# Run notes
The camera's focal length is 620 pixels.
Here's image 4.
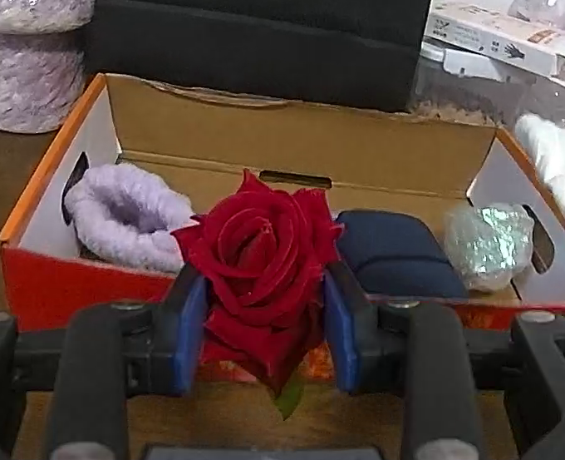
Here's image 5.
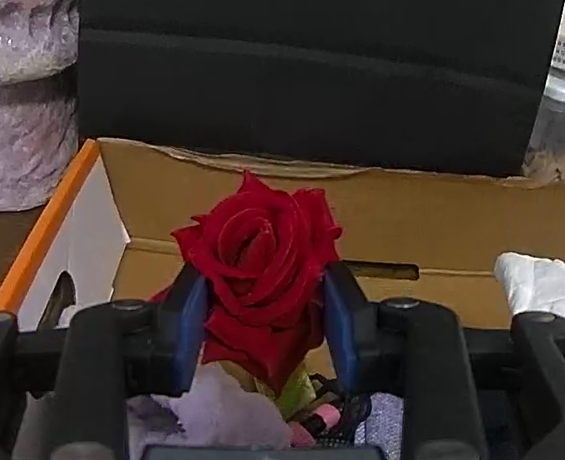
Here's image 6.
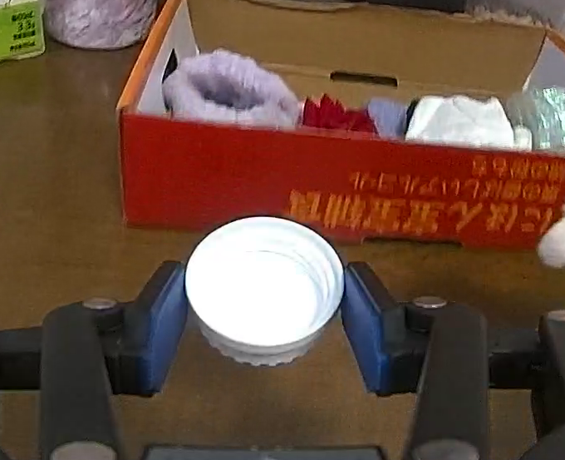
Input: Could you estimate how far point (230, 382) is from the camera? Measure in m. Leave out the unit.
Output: 0.257
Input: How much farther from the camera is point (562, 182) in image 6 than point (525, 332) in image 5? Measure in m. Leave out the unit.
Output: 0.217
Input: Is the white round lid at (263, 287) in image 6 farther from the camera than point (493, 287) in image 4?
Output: no
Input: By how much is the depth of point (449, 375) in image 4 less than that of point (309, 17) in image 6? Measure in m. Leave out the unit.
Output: 0.394
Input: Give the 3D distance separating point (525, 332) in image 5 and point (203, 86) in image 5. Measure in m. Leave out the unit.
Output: 0.249
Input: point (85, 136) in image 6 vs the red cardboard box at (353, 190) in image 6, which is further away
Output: point (85, 136) in image 6
